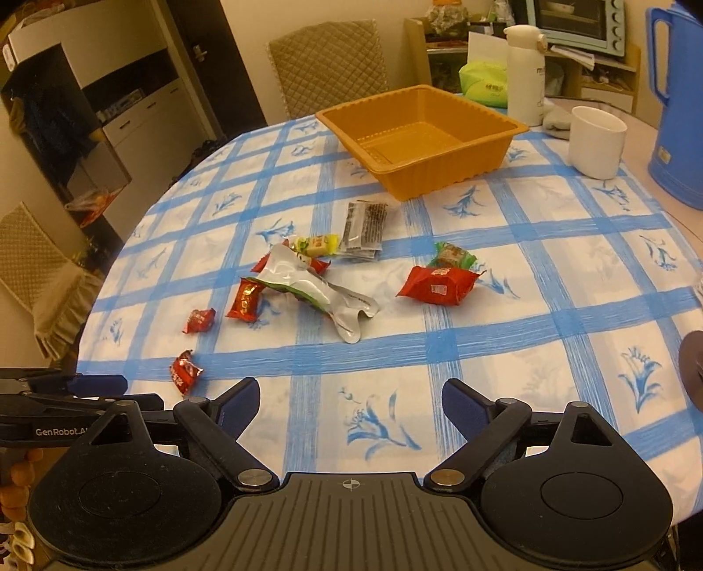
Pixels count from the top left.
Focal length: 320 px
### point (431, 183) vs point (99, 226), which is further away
point (99, 226)

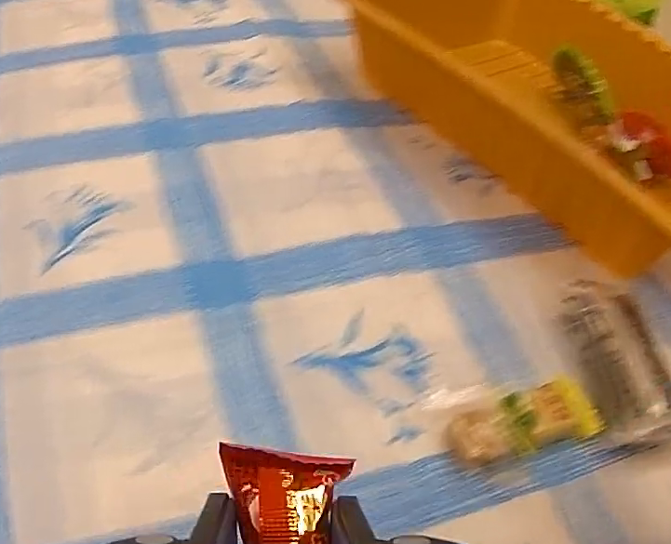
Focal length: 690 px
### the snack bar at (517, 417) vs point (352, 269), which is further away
point (352, 269)

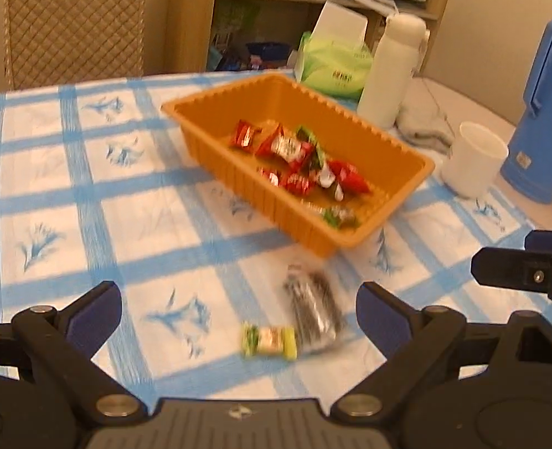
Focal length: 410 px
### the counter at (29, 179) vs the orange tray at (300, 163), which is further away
the orange tray

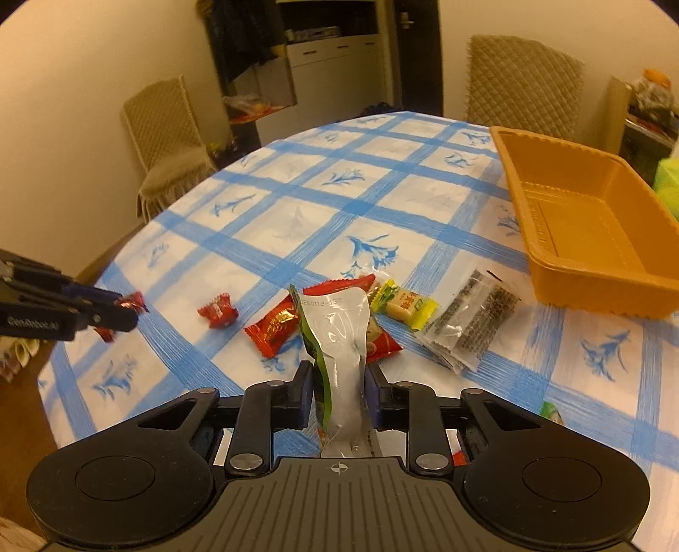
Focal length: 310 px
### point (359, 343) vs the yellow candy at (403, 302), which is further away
the yellow candy at (403, 302)

